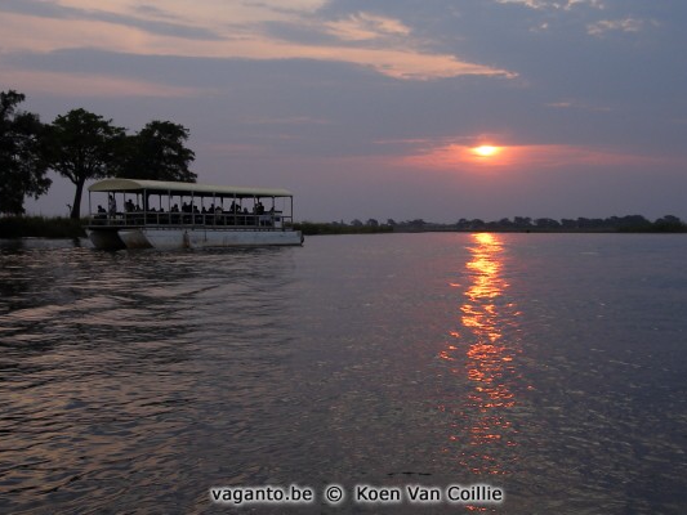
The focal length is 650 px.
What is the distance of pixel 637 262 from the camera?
44497 mm

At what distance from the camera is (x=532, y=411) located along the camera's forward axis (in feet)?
25.9

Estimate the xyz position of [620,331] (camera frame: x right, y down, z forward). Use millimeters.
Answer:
(6228, 1666, 14592)

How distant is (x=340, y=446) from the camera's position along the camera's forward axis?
258 inches

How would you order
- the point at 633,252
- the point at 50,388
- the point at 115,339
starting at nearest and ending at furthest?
the point at 50,388
the point at 115,339
the point at 633,252

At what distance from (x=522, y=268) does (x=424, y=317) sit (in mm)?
23886

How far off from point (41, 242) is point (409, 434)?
63.3 m

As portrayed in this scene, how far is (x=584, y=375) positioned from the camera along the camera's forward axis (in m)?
9.99

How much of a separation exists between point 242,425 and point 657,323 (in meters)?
12.4

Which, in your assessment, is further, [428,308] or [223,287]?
[223,287]

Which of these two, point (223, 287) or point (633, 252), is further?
point (633, 252)

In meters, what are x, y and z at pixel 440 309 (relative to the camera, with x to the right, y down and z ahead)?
(2.74, 1.48, 18.48)

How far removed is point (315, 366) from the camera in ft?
33.9

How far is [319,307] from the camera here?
18.5 metres

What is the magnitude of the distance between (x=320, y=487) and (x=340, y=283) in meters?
20.8

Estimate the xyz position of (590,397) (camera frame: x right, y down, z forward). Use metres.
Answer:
(3.29, 1.86, 8.63)

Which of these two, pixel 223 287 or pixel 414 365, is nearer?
pixel 414 365

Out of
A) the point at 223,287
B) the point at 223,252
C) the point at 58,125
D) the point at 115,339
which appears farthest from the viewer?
the point at 58,125

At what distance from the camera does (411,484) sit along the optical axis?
5653 mm

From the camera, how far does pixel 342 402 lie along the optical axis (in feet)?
26.9

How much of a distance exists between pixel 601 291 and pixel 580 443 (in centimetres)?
1893

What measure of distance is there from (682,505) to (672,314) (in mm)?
13856

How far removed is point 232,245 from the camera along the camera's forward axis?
2134 inches
